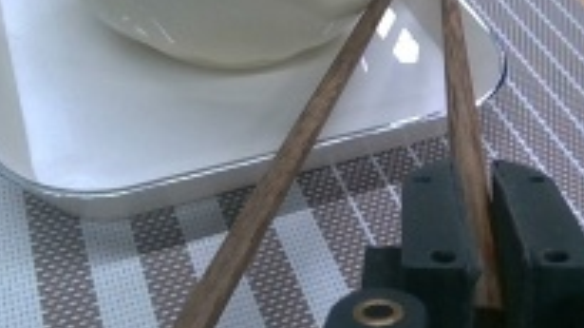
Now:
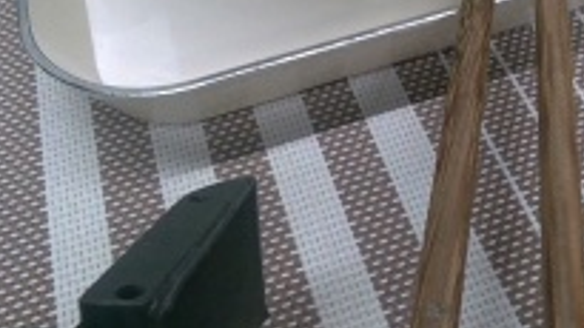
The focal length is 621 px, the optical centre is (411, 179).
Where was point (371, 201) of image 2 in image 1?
[276, 286]
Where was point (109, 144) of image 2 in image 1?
[42, 235]
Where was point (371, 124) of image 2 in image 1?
[276, 223]
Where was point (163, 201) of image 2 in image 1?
[94, 285]
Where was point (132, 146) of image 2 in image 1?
[64, 238]
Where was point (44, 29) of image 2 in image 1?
out of view
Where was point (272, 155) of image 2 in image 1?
[191, 247]
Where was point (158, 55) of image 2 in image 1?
[89, 159]
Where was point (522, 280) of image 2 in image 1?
out of view
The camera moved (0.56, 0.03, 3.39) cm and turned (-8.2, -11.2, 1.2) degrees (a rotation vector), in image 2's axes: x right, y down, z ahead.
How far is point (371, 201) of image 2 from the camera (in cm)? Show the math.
Match in image 1: (276, 286)
Lens distortion: small
Without the rotation = (276, 286) rotated by (8.2, 11.2, -1.2) degrees = (402, 196)
Parallax in x = 402 - 371 = 31 px
Pixels from centre = 402 - 411 = -9 px
Depth = (focal length * move right - pixels from centre * move ahead) / parallax = (621 * 0.56 - (-9) * 3.39) / 31 = (347.76 - (-30.51)) / 31 = 378.27 / 31 = 12.2 cm
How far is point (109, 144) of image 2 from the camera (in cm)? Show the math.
Match in image 1: (42, 235)
Lens distortion: small
Without the rotation = (42, 235) rotated by (8.2, 11.2, -1.2) degrees = (192, 150)
Parallax in x = 192 - 109 = 83 px
Pixels from centre = 192 - 411 = -219 px
Depth = (focal length * move right - pixels from centre * move ahead) / parallax = (621 * 0.56 - (-219) * 3.39) / 83 = (347.76 - (-742.41)) / 83 = 1090.17 / 83 = 13.1 cm
